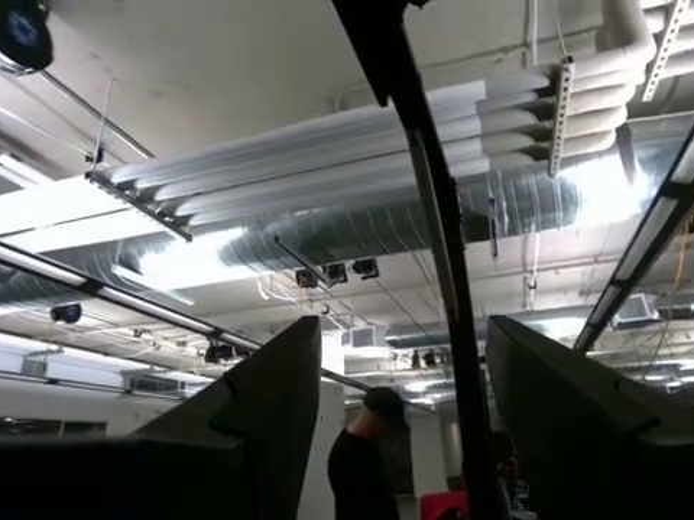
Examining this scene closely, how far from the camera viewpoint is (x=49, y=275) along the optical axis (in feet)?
8.024

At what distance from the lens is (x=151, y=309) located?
3.137m

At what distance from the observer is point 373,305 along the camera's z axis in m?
5.319

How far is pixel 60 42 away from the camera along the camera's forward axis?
6.934 ft

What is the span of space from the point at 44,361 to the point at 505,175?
18.843 feet

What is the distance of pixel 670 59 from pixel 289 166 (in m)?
1.744

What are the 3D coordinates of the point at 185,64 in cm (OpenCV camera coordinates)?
(-76.8, -93.6, 225.2)

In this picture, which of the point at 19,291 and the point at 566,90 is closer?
the point at 566,90

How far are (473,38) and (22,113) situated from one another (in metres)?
2.328

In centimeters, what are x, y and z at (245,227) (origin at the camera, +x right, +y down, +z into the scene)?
(-64.3, -20.7, 299.8)

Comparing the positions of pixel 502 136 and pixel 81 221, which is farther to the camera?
pixel 81 221

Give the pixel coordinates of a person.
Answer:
[367,455]

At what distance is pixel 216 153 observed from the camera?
83.05 inches

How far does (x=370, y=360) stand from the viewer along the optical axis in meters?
6.213

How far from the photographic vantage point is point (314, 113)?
2.587 meters

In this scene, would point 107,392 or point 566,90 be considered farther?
point 107,392

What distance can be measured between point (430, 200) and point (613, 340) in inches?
234.68

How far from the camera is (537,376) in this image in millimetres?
81
